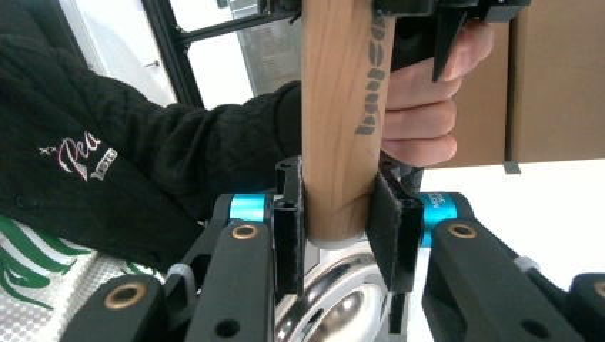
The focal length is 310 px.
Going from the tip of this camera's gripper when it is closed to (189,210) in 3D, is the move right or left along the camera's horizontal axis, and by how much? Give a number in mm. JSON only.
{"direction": "left", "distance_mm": 152}

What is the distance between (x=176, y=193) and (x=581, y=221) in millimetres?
459

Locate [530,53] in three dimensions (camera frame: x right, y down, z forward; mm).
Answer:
(1068, -550, 1442)

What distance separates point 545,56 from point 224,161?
1699mm

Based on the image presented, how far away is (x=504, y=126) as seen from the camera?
1657 mm

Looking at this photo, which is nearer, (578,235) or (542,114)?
(578,235)

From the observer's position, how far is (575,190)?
0.388 m

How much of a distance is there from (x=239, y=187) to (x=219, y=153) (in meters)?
0.046

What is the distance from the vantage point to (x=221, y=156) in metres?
0.355

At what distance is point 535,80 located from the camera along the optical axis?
1.474m

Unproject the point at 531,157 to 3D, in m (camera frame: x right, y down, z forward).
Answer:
(1.213, -0.069, 1.628)

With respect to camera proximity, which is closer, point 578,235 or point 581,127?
point 578,235

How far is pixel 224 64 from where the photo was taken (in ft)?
7.256

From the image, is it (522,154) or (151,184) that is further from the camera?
(522,154)

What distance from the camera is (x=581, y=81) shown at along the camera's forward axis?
1412 millimetres

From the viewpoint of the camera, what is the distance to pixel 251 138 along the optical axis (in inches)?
13.00

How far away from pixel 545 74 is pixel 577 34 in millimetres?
183

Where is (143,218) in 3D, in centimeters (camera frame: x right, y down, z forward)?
(-18.4, 5.6, 35.9)

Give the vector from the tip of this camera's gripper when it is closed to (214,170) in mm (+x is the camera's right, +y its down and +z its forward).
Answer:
(-111, -7, 252)

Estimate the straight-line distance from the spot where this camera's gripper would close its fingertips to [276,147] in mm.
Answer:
212

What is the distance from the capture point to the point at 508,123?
1.648 meters

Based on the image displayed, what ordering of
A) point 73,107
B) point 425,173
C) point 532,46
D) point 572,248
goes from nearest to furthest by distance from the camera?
point 572,248
point 73,107
point 425,173
point 532,46

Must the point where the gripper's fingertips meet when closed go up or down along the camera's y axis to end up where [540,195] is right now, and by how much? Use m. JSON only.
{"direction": "down", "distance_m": 0.026}

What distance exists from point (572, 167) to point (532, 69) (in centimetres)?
132.4

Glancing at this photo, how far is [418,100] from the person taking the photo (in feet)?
0.583

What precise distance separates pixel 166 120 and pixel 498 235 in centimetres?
41.1

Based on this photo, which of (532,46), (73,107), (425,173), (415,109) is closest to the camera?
(415,109)
